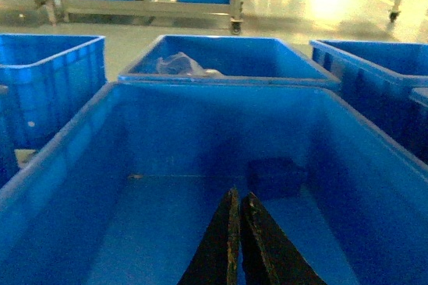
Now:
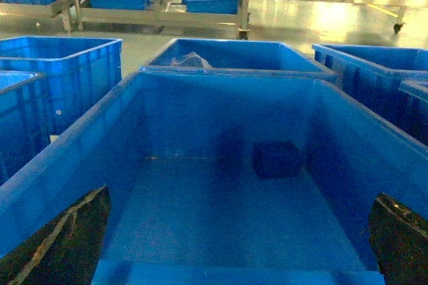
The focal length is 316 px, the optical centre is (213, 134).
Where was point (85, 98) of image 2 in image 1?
[62, 106]
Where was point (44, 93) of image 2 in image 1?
[7, 108]
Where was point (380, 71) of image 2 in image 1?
[388, 76]
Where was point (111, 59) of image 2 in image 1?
[92, 59]
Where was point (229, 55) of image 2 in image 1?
[221, 53]
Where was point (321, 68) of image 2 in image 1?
[322, 74]
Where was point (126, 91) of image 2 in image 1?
[99, 111]
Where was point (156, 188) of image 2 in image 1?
[139, 215]
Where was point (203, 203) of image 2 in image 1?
[192, 234]
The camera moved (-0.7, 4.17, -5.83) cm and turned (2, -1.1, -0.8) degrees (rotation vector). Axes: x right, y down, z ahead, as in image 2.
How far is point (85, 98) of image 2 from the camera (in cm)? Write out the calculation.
In image 1: (62, 106)
Lens distortion: small
With the camera's turn undone = (62, 106) rotated by (-2, 1.1, 0.8) degrees = (70, 115)
Disparity in y = 115 - 98 = 17 px
Pixels from centre = 115 - 134 = -19 px
Depth = (focal length * move down - pixels from centre * move ahead) / disparity = (316 * 4.17 - (-19) * (-5.83)) / 17 = (1317.72 - 110.77) / 17 = 1206.95 / 17 = 71.0 cm
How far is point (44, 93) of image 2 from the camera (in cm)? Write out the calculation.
In image 1: (7, 108)
Lens distortion: small
With the camera's turn undone = (7, 108) rotated by (-2, 1.1, 0.8) degrees = (16, 117)
Disparity in x = 16 - 44 = -28 px
Pixels from centre = 16 - 213 = -197 px
Depth = (focal length * move right - pixels from centre * move ahead) / disparity = (316 * (-0.7) - (-197) * (-5.83)) / (-28) = (-221.2 - 1148.51) / (-28) = -1369.71 / (-28) = 48.9 cm
